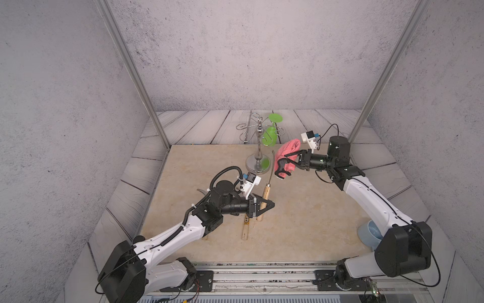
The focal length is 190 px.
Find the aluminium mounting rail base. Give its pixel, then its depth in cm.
(230, 282), 75.6 cm
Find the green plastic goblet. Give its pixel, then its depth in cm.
(271, 132), 100.7 cm
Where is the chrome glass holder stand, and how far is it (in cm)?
(258, 162), 111.4 cm
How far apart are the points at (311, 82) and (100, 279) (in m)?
1.07
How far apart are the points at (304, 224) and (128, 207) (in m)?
0.81
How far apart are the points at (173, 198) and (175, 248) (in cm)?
54.8
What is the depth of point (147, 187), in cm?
103.9
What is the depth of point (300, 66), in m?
0.90
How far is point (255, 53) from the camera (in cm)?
85.9
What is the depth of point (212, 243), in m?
0.85
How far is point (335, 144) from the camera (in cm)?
61.9
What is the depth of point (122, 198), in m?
0.82
